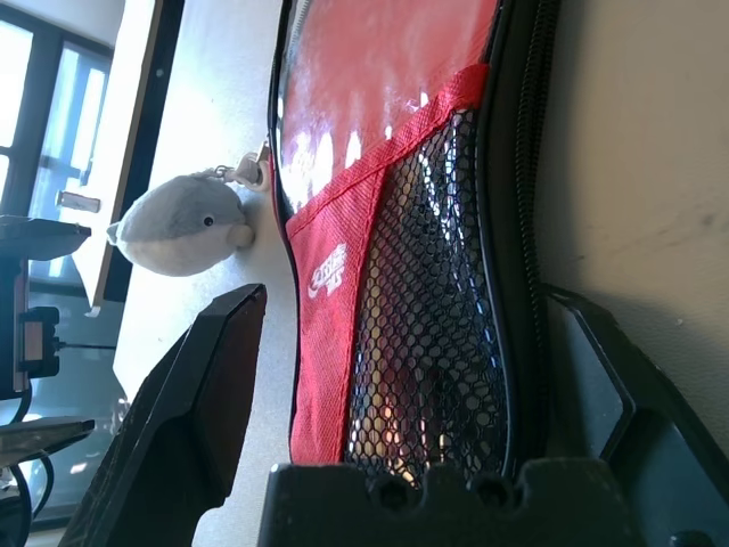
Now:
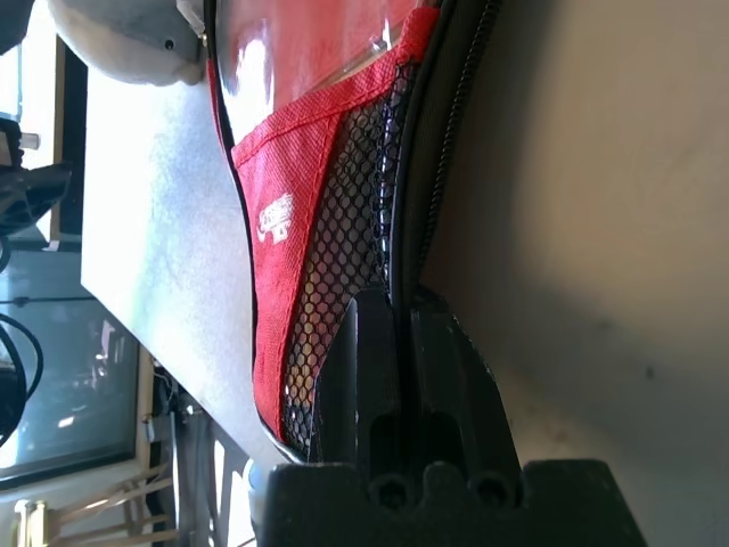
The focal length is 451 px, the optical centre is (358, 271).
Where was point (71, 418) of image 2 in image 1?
[83, 465]
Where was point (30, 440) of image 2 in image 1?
[40, 485]
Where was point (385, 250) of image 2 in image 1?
moved
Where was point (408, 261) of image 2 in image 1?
moved
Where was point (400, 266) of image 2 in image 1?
moved
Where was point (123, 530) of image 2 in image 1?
out of view
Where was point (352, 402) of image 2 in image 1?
on the gripper
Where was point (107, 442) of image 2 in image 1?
hidden
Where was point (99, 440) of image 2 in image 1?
hidden
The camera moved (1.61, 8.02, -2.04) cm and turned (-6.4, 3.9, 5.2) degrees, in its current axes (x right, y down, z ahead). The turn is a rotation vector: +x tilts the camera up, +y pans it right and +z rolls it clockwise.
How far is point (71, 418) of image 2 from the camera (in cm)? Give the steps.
In image 1: (83, 465)
Lens distortion: small
Corrected for the turn = (83, 465) rotated by (6.4, -3.9, -5.2) degrees = (69, 440)
Disparity in y = 440 − 418 = 22 px
Pixels from centre = 440 − 271 = 169 px
Depth = (focal length × move down − pixels from centre × move ahead) ÷ disparity = (451 × 8.02 − 169 × (-2.04)) ÷ 22 = (3617.02 − (-344.76)) ÷ 22 = 3961.78 ÷ 22 = 180.1 cm
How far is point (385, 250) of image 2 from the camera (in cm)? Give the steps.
In image 1: it moved, so can't triangulate
Estimated depth ≈ 11.6 cm
